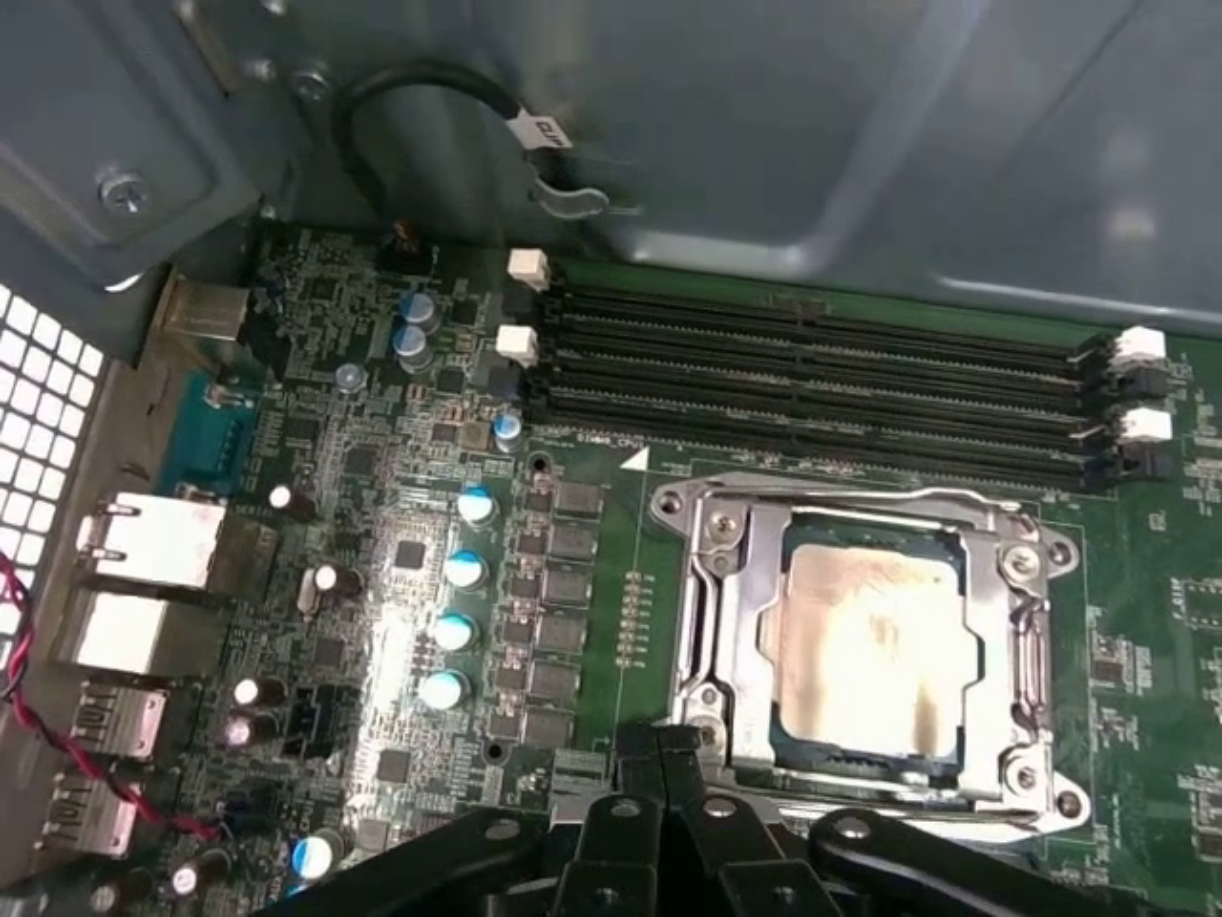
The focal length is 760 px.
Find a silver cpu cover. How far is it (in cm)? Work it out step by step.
Position in the image: (863, 654)
Opposite edges: (679, 644), (1047, 671)
Size in the image = sqrt((1047 - 679)**2 + (671 - 644)**2) = 369 px
Actual size ~ 8.2 cm
Distance from the camera = focal length * actual size / size in the image = 760 * 8.2 / 369 = 16.9 cm
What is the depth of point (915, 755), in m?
0.162
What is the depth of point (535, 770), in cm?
16.5
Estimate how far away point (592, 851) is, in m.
0.102
